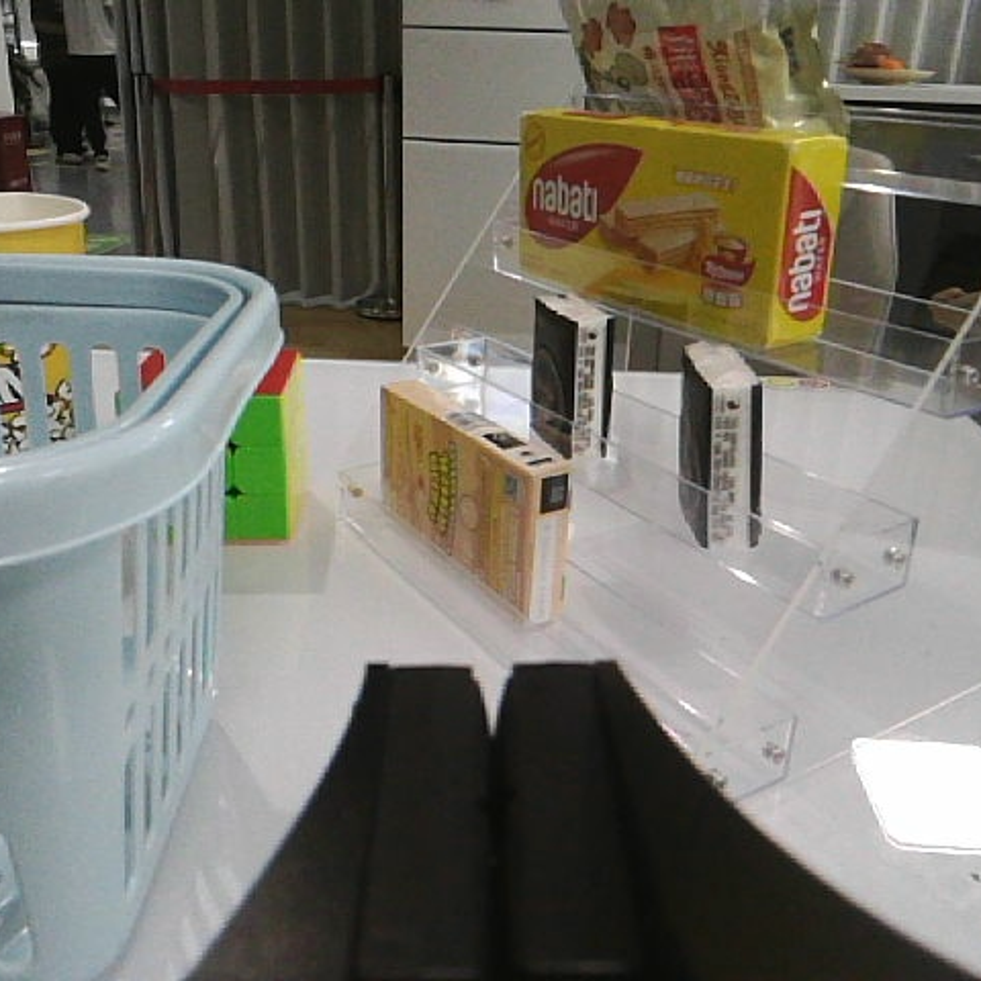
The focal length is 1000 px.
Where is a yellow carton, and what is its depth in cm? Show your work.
Location: (691, 223)
Edges: (667, 320), (686, 120)
Apparent span = sqrt((686 - 667)^2 + (320 - 120)^2) = 201 px
Real span: about 9.3 cm
Distance = focal length * real span / apparent span = 1000 * 9.3 / 201 = 46.3 cm
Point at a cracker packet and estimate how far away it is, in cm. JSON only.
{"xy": [736, 62], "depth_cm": 48.3}
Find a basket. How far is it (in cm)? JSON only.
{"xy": [23, 591], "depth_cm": 22.6}
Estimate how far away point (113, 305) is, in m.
0.40
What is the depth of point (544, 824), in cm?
8.8
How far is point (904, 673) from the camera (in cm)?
47.9
